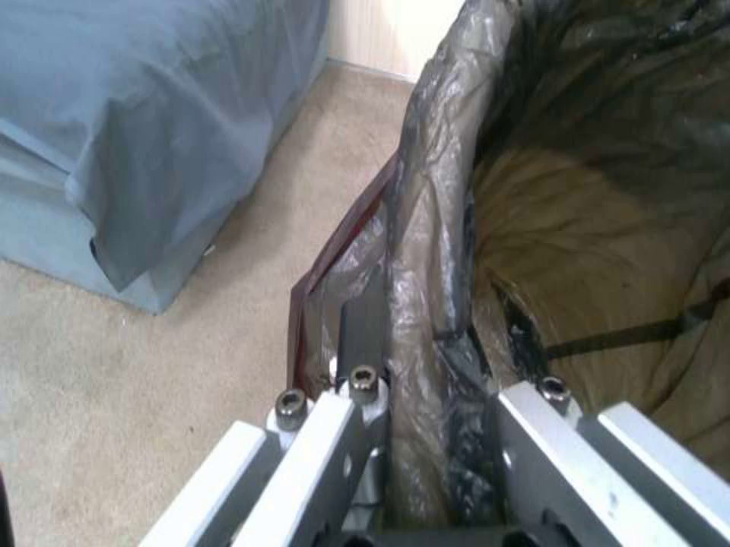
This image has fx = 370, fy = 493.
### Does the spot at x=361, y=25 or the spot at x=129, y=265 sit farther from the camera? Tell me briefly.
Probably the spot at x=361, y=25.

### I'd like the distance from the camera to the spot at x=150, y=363. Give it in metres. No need to be exact. Answer in a sentence.
The spot at x=150, y=363 sits about 0.50m away.

### Not the pixel distance, the real one: how far is the spot at x=129, y=265 from the spot at x=174, y=31? Give it in metres. No need to be exact. Tell me briefly.
0.20m or so.

### If you measured from the camera, would the spot at x=174, y=31 or the spot at x=60, y=162 be closer? Tell me briefly.
Closer: the spot at x=60, y=162

### The spot at x=158, y=170 and the spot at x=206, y=422: which one is nearer to the camera? Answer in a sentence.
The spot at x=158, y=170 is closer.

### Q: distance between the spot at x=158, y=170 and the spot at x=361, y=25? Give it in metres. No need to be exact. Tell me briefly.
Just about 0.77m.

